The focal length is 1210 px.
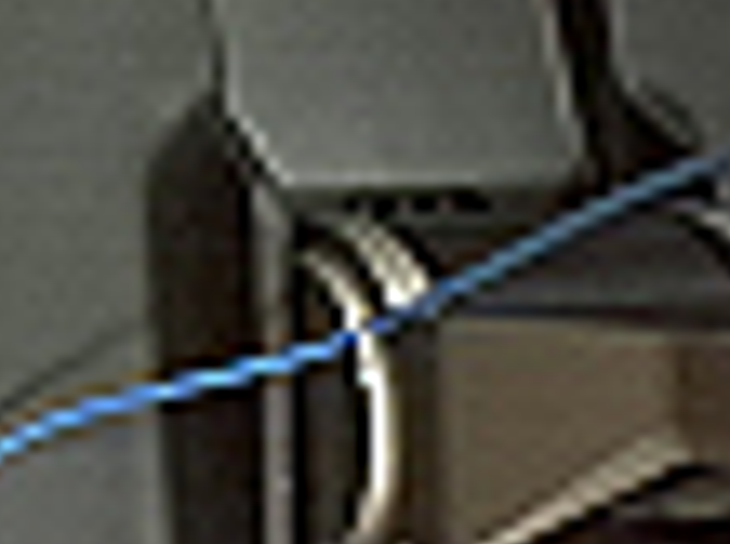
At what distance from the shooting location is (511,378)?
0.347 meters

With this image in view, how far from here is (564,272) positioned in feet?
1.325

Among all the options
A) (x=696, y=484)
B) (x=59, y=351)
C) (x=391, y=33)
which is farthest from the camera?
(x=391, y=33)

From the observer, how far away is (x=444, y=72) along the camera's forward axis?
1.767 ft

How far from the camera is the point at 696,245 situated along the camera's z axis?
1.476ft

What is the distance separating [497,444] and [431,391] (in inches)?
1.02

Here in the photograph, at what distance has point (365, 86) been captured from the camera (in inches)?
20.29

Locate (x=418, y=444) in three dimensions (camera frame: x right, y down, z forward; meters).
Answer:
(0.014, 0.051, 0.370)

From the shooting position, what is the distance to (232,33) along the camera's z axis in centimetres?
48.7

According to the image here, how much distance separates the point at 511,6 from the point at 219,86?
0.175m

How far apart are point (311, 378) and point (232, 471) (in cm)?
5.8

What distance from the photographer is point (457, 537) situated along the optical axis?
0.362 meters

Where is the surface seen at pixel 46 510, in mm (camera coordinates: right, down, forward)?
(-107, 81, 401)

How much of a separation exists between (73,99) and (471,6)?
20.8 cm

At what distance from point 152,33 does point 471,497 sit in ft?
0.667

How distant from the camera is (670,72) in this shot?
0.565 meters

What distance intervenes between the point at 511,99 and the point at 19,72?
234 mm

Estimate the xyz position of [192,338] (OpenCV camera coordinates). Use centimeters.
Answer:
(-6.2, 2.4, 43.1)

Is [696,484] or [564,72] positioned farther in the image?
[564,72]

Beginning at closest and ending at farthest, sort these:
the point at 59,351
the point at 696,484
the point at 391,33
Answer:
the point at 696,484, the point at 59,351, the point at 391,33

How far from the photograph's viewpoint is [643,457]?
316mm

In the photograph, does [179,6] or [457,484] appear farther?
[179,6]

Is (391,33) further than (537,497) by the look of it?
Yes
